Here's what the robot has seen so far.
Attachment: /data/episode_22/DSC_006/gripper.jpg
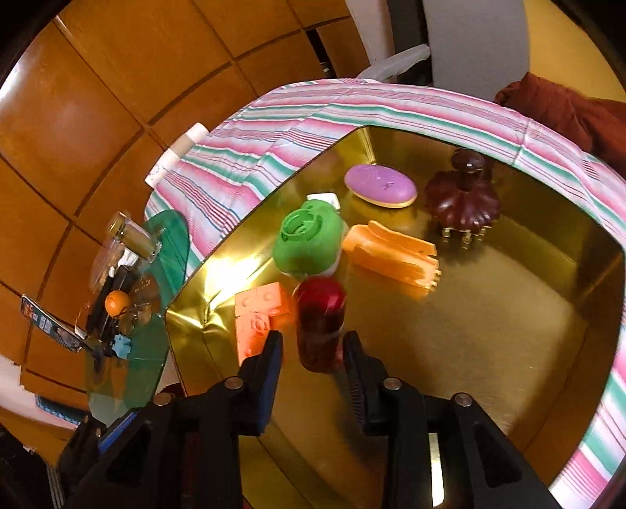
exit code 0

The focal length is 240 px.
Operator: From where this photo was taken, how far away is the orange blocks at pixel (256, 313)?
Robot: Roughly 17.3 cm.
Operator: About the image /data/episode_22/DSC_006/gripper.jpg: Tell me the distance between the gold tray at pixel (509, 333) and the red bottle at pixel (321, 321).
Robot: Roughly 12.8 cm.
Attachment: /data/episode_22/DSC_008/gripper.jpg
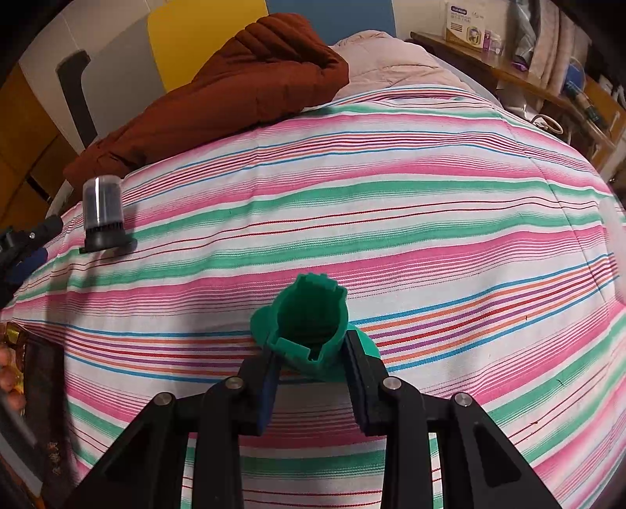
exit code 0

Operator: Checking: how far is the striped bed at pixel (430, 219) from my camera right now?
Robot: Roughly 15.5 cm.
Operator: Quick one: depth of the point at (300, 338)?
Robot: Roughly 11.8 cm.
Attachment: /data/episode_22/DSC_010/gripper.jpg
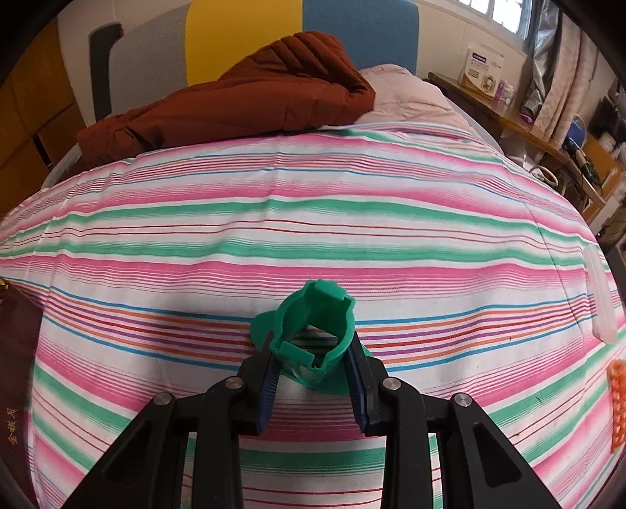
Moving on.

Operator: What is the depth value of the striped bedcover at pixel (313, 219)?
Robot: Roughly 18.1 cm.
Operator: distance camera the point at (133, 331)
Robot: Roughly 12.7 cm.
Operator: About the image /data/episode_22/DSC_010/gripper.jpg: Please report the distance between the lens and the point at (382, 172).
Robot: Roughly 21.7 cm.
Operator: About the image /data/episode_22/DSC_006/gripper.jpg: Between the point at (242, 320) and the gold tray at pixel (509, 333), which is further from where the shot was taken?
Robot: The point at (242, 320).
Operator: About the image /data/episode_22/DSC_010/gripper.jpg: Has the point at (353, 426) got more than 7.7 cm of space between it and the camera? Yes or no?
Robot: Yes.
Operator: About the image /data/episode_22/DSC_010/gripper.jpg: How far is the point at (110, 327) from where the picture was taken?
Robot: Roughly 12.5 cm.
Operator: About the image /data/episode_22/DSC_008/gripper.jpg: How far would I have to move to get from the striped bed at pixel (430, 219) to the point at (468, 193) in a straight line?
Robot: Roughly 5.2 cm.
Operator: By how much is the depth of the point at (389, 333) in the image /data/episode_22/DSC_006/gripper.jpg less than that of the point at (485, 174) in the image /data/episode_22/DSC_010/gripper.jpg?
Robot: 8.3 cm.
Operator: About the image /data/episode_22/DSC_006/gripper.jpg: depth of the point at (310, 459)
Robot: Roughly 12.8 cm.
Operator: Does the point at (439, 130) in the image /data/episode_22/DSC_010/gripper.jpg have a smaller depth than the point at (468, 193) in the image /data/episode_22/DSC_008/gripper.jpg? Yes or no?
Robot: No.
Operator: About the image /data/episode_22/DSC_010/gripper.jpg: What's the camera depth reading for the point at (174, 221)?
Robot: Roughly 17.8 cm.
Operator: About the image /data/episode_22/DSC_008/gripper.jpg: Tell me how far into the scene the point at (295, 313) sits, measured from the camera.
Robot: Roughly 10.0 cm.
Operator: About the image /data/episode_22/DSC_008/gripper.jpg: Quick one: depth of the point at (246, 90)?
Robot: Roughly 18.4 cm.
